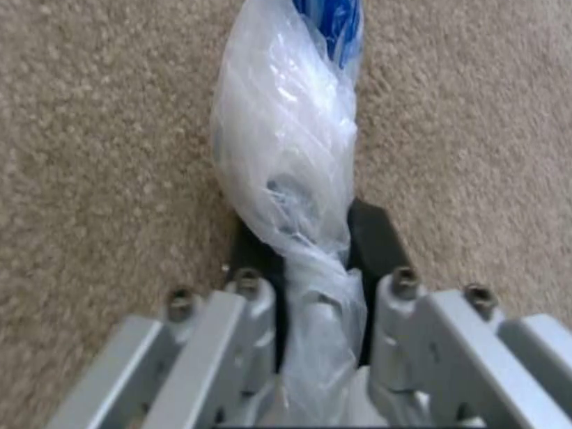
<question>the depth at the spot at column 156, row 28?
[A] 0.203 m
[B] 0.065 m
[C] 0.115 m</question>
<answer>C</answer>
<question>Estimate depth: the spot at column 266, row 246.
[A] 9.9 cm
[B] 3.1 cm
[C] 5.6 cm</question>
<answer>A</answer>
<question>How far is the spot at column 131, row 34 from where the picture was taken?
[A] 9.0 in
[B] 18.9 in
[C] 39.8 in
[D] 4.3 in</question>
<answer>D</answer>
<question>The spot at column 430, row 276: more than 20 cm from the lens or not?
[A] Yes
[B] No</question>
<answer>B</answer>
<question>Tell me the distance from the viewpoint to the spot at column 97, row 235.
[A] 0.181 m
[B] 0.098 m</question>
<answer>B</answer>
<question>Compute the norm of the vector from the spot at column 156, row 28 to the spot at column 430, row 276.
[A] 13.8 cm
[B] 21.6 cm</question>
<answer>A</answer>
